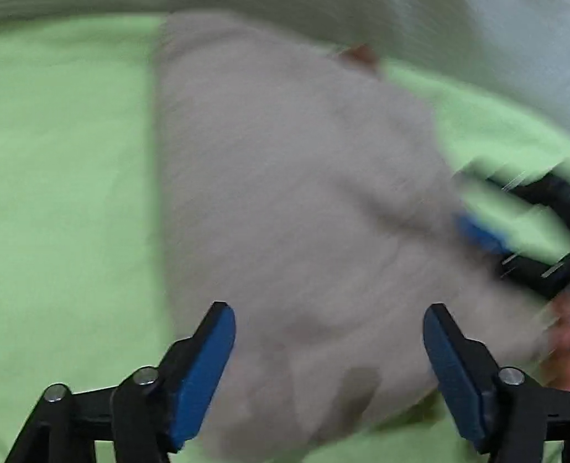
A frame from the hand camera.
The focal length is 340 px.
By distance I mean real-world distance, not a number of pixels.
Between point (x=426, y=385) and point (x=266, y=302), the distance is 101 millimeters.
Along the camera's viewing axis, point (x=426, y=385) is 164 millimeters out.
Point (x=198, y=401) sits 84 millimeters from the camera.
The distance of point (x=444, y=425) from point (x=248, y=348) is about 119 millimeters.
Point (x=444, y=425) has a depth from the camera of 155 millimeters.
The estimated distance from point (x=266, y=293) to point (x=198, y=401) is 81 millimeters.
